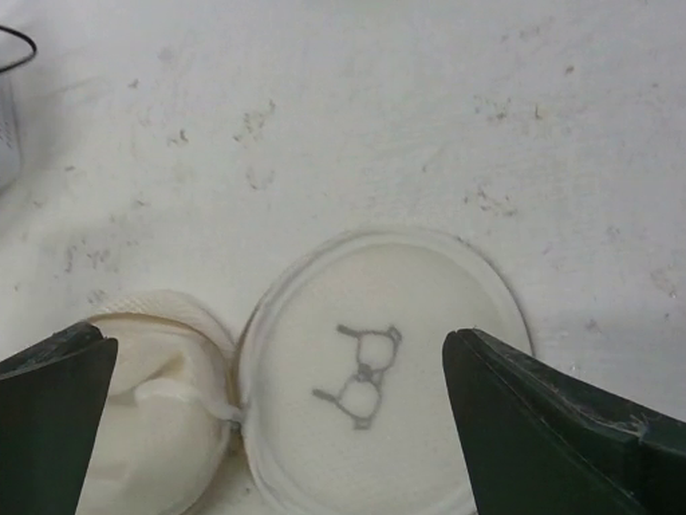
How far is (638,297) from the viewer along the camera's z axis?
26.9 centimetres

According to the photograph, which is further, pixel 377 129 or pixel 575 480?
pixel 377 129

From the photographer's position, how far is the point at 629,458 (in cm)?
7.4

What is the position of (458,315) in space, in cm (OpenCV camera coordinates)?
(5.7, 2.9, 29.9)

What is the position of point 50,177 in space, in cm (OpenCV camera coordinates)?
(-26.1, -7.1, 49.5)

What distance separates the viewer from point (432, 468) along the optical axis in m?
0.278

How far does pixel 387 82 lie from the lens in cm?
37.2

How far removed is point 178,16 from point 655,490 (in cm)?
52.0

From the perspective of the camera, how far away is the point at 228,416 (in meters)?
0.322

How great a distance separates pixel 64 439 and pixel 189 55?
41.6 centimetres

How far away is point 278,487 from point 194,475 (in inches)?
1.80

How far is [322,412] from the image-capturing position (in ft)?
1.018

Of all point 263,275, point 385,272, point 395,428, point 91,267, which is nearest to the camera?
point 395,428

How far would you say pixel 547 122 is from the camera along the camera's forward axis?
1.042ft

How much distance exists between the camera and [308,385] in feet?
1.048

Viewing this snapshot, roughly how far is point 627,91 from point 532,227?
0.274 feet

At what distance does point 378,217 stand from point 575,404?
0.820 feet

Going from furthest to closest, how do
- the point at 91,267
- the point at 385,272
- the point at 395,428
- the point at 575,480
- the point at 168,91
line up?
the point at 168,91 → the point at 91,267 → the point at 385,272 → the point at 395,428 → the point at 575,480

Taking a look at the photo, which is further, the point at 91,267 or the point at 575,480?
the point at 91,267

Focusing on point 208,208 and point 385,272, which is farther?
point 208,208

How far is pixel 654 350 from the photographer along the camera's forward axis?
0.851 feet

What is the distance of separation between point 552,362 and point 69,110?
465 mm

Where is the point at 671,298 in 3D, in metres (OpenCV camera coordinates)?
(0.141, 0.018, 0.264)
